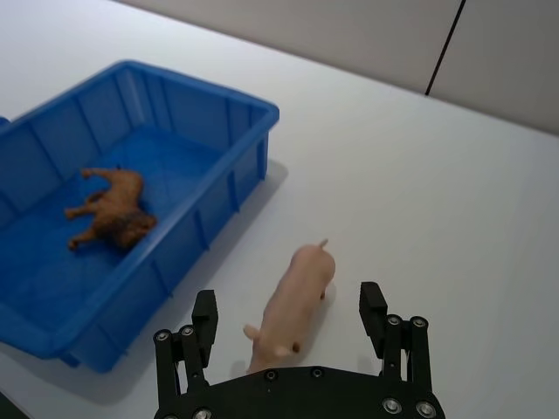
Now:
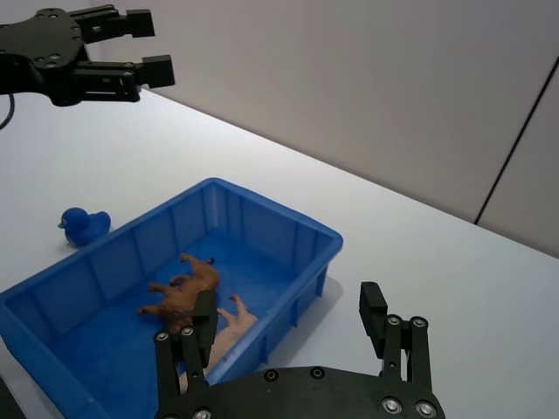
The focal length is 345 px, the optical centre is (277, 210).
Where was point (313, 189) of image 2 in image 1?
[251, 75]
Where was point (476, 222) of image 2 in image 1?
[427, 92]
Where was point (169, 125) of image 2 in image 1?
[75, 18]
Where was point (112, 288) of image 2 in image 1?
[23, 197]
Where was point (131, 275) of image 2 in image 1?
[45, 181]
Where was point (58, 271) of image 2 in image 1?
out of view
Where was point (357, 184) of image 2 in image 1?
[300, 65]
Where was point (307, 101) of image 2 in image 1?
out of view
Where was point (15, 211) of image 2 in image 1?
out of view
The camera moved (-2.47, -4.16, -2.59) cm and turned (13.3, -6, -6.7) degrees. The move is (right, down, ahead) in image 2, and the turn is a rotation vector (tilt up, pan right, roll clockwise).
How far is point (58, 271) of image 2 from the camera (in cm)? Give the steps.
Match in image 1: out of view, so can't triangulate
Depth by eye ≈ 28.0 cm
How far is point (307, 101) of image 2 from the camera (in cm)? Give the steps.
Match in image 1: out of view, so can't triangulate
Depth by eye ≈ 57.8 cm
